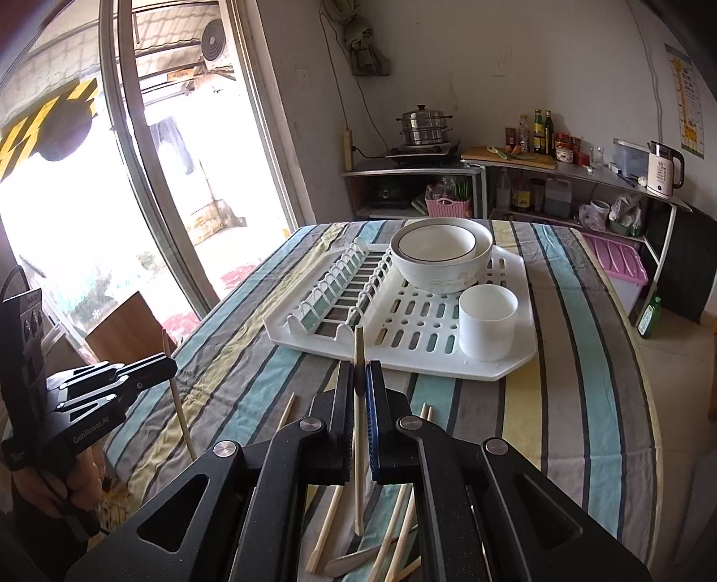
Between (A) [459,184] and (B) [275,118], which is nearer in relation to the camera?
(B) [275,118]

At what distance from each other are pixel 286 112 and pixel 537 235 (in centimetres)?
113.5

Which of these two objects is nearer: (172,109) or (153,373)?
(153,373)

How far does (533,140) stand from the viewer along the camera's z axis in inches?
42.58

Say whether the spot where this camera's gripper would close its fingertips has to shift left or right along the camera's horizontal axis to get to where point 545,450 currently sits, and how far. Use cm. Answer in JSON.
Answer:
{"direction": "right", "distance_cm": 18.2}

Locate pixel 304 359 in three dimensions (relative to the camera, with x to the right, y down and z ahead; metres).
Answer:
(-0.071, 0.080, 0.364)

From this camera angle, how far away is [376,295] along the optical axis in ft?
1.34

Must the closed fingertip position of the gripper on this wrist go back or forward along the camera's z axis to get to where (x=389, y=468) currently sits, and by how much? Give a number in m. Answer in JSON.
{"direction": "back", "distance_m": 0.064}

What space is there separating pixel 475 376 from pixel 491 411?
43 millimetres

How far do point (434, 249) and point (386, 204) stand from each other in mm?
1173

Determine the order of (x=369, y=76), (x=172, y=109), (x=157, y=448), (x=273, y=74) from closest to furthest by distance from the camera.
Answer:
(x=157, y=448) < (x=273, y=74) < (x=369, y=76) < (x=172, y=109)

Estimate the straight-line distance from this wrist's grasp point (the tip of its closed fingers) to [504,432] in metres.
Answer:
0.20

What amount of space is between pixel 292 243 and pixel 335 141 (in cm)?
91.3

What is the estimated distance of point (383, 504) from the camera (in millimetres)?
196

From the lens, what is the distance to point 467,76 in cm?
106.9

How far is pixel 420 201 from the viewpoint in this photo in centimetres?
136.9

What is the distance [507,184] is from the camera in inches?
48.77

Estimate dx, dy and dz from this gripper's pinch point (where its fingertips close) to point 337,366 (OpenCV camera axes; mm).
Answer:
(-25, 47, 213)

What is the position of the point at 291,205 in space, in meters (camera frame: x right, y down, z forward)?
(-0.324, -0.477, 1.306)

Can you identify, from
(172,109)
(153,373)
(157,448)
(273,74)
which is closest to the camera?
(153,373)

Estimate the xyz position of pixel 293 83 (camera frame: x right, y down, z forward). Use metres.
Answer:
(-0.297, -1.022, 0.976)

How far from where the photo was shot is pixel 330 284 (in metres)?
0.48

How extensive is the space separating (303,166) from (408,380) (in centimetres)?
118.7

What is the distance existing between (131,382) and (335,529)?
20.8 centimetres

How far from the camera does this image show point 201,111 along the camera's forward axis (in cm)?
206.1

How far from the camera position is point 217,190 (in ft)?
9.59

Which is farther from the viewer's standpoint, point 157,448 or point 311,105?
point 311,105
